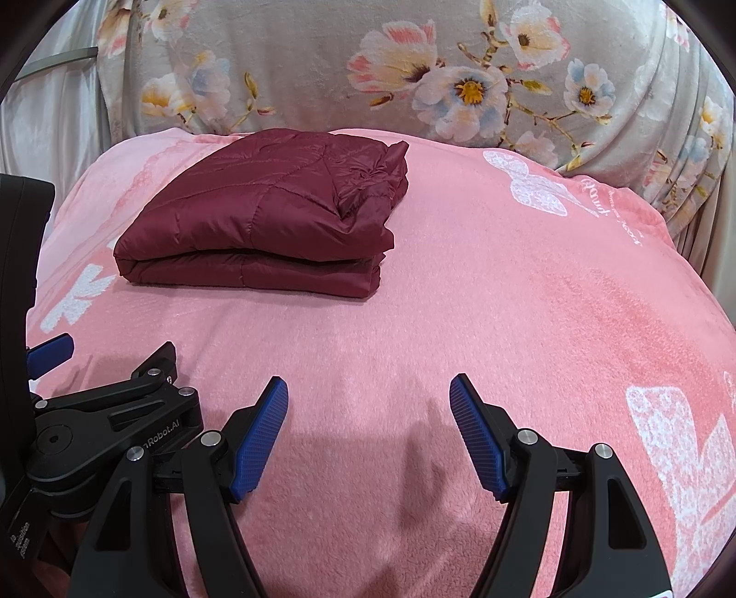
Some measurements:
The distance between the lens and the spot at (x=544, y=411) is 13.8 centimetres.
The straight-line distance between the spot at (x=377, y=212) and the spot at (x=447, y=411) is 12.3 centimetres.
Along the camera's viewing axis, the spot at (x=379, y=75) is 43.6 centimetres out.
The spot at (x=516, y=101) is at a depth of 45.0 centimetres.
